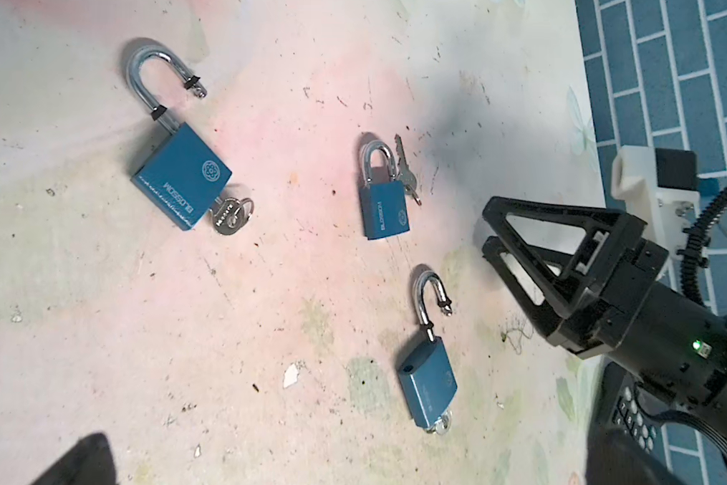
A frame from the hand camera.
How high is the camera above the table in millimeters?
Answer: The camera is at 234 mm.
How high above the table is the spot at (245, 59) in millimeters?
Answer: It's 0 mm up.
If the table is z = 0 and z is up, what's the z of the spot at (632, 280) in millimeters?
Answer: It's 145 mm up.
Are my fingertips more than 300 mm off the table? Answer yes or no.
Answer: No
